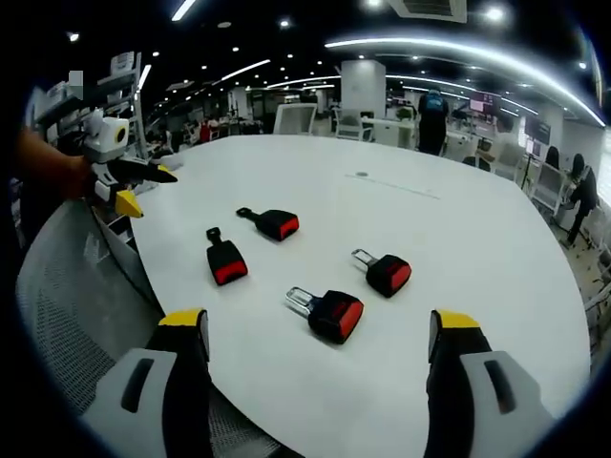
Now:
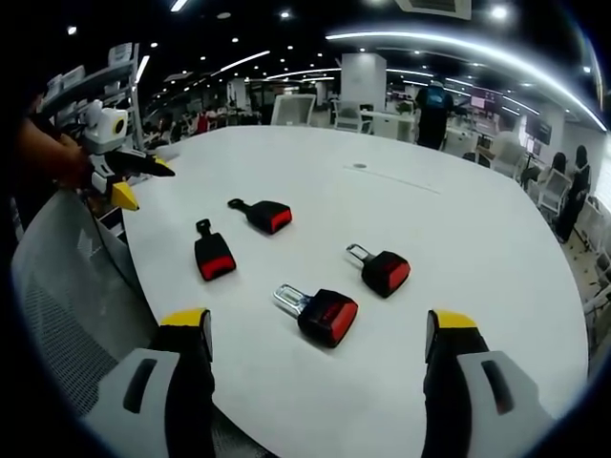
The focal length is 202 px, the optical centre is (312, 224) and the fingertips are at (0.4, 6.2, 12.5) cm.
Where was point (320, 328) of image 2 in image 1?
[329, 325]
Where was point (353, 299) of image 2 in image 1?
[359, 298]
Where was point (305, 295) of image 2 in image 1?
[314, 296]
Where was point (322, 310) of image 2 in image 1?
[330, 309]
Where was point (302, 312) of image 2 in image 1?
[311, 312]
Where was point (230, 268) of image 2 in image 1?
[242, 273]
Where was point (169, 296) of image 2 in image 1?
[183, 300]
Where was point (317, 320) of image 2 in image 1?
[326, 318]
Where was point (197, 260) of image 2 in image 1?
[210, 266]
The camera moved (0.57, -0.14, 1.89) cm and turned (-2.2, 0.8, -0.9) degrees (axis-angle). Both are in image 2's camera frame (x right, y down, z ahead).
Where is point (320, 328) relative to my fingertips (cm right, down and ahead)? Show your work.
Same point in image 1: (329, 325)
Lens distortion: too large to triangulate
Depth by eye ≈ 16.8 cm
Right of the camera ≈ 0.7 cm
Down from the camera ≈ 9.6 cm
From the fingertips = (right, down, depth) - fingertips = (0.7, 9.6, 16.8) - (0.4, 6.2, 12.5) = (0.3, 3.4, 4.3) cm
Between the fingers? no
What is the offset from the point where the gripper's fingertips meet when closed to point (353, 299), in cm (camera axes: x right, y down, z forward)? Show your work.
Same point in image 1: (359, 298)
Lens distortion: small
Corrected for the turn = (359, 298) rotated by (2.2, -0.8, 0.9) degrees = (354, 290)
Disparity in y = 290 - 299 = -9 px, too small to triangulate
Depth by eye ≈ 22.1 cm
Right of the camera ≈ 4.8 cm
Down from the camera ≈ 8.7 cm
From the fingertips = (right, down, depth) - fingertips = (4.8, 8.7, 22.1) - (0.4, 6.2, 12.5) = (4.4, 2.5, 9.6) cm
Between the fingers? no
